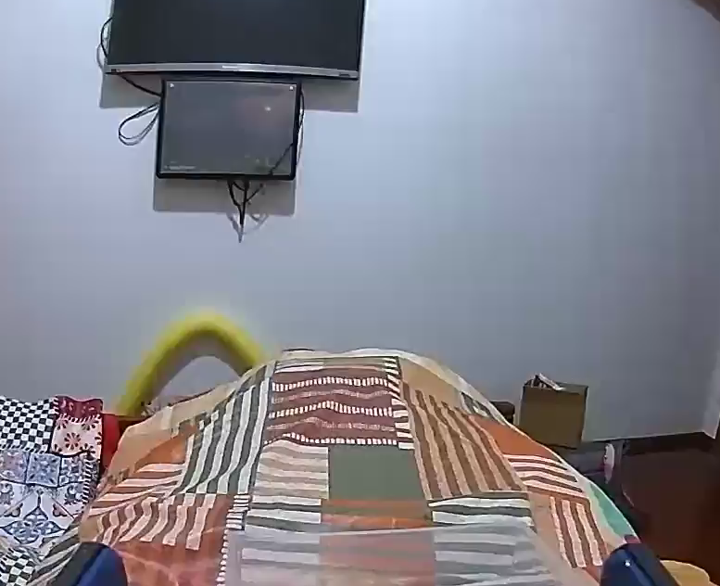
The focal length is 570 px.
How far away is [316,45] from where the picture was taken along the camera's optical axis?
1.565m

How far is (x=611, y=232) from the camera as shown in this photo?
195.4 centimetres

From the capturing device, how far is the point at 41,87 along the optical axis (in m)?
1.464

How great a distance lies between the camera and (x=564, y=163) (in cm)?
186.6

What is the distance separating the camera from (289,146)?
1593 millimetres

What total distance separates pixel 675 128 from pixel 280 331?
66.58 inches

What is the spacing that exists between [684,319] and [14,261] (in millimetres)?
2488

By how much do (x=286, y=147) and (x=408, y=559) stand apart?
1.299 m

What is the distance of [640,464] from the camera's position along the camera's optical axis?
2.090m

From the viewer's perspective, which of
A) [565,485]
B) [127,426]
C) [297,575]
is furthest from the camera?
[127,426]

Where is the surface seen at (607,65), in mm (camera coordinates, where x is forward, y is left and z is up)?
(1842, -890, 868)

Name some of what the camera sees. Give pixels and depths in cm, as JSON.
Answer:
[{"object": "patchwork bedspread", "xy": [354, 473], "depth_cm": 65.6}]

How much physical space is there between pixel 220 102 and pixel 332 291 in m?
0.670

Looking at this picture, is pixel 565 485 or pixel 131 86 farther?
pixel 131 86

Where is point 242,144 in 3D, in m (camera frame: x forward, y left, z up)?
(1.562, 0.330, 0.429)

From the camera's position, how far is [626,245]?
1.981m

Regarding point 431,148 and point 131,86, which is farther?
point 431,148

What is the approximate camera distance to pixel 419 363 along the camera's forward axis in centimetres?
99.6
